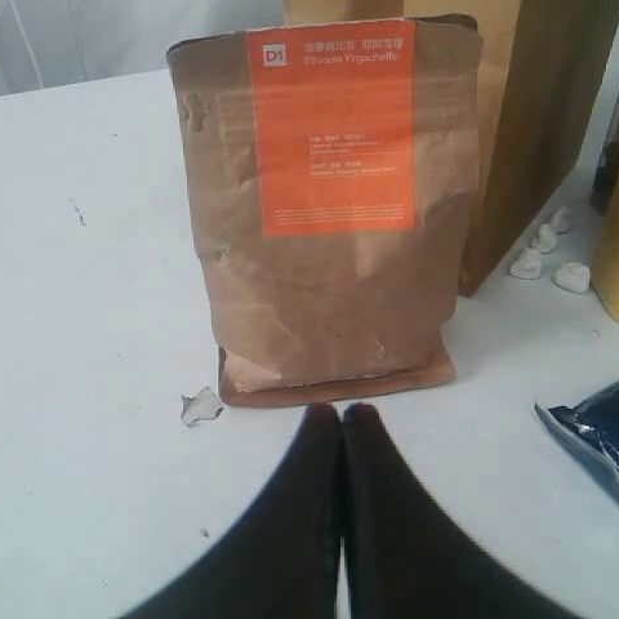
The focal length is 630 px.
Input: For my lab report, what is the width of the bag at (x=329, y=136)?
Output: Close to 12.5 centimetres.
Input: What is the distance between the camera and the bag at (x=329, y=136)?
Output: Around 26.7 centimetres.
